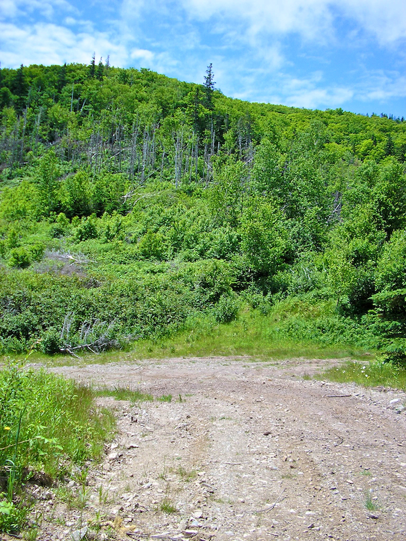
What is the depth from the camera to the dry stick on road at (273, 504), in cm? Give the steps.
Edges: (256, 513), (286, 489)
True size across the line of sight ≈ 46.6 cm
Size in pixels = √((286 - 256)² + (513 - 489)²) = 38 px
Focal length ≈ 380 px
Depth = focal length × true size / size in pixels = 380 × 46.6 / 38 = 466.0 cm
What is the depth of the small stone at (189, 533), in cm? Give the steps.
Edges: (182, 532), (198, 531)
True size across the line of sight ≈ 16.1 cm
Size in pixels = √((198 - 182)² + (532 - 531)²) = 16 px
Depth = focal length × true size / size in pixels = 380 × 16.1 / 16 = 382.4 cm
